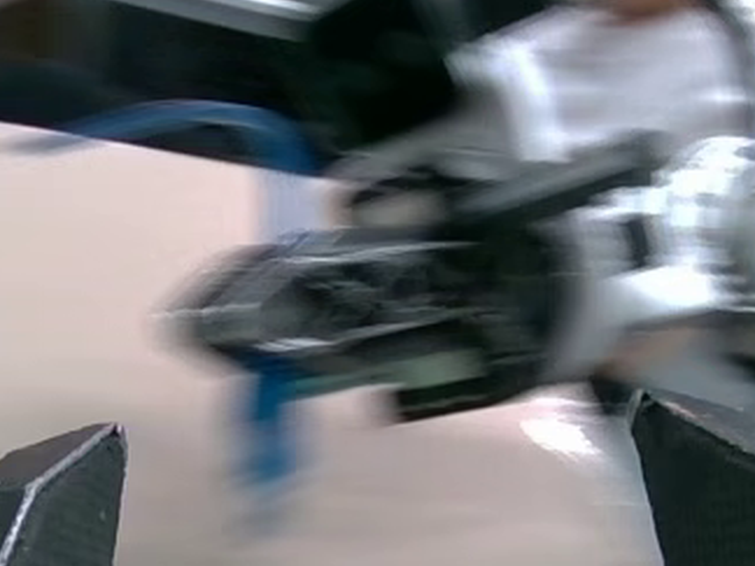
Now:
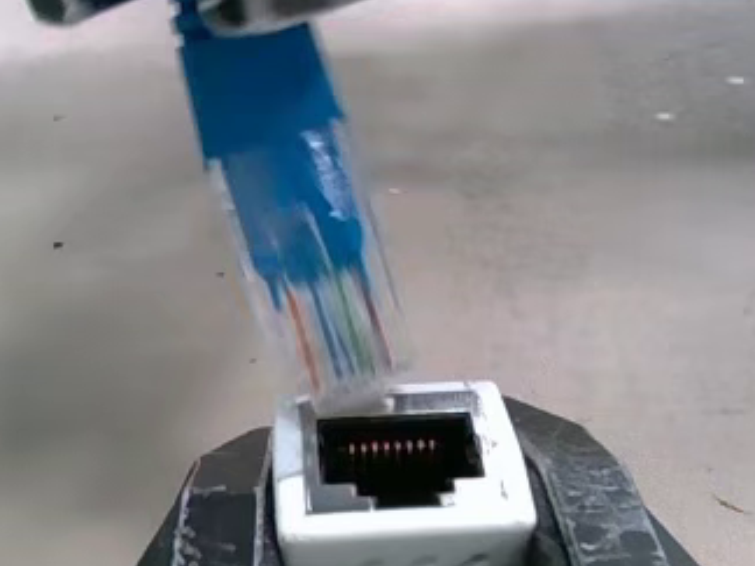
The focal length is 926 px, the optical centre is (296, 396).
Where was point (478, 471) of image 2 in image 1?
out of view
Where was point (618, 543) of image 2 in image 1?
on the gripper
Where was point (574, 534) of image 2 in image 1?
on the gripper
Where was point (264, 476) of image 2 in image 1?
on the gripper
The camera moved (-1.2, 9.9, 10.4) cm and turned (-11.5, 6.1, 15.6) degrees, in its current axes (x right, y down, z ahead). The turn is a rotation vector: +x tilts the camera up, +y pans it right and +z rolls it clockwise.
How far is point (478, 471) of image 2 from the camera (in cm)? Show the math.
Same point in image 1: out of view, so can't triangulate
Depth ≈ 7.7 cm
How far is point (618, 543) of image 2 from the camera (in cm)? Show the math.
Same point in image 1: it moves with the camera, so can't triangulate
Depth ≈ 6.8 cm
